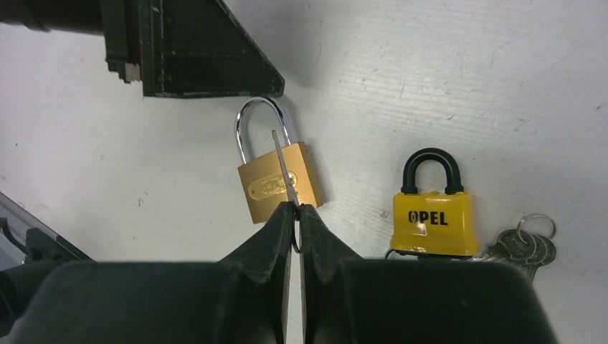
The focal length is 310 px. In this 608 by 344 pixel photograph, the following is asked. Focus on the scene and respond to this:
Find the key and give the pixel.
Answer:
(285, 172)

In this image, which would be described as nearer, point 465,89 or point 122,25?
point 122,25

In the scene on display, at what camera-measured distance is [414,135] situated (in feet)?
0.675

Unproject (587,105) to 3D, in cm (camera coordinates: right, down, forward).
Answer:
(15.2, -3.5, 16.4)

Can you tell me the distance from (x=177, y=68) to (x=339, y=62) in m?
0.113

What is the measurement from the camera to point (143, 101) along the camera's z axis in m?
0.329

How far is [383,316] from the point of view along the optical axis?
3.0 centimetres

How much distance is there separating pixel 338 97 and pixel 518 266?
0.157 meters

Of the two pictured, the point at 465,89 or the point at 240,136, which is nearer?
the point at 465,89

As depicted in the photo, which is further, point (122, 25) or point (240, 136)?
point (240, 136)

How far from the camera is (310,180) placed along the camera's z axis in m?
0.226

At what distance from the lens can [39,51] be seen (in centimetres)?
41.7

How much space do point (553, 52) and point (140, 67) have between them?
0.222 m

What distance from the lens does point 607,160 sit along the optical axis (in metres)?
0.162

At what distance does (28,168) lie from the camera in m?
0.459

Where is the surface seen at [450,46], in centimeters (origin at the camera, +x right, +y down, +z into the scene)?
(9.2, -7.8, 19.2)

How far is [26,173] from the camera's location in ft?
1.521

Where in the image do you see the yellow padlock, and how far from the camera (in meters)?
[433, 221], 0.179 meters

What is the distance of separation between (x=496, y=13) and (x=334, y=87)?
0.350 ft
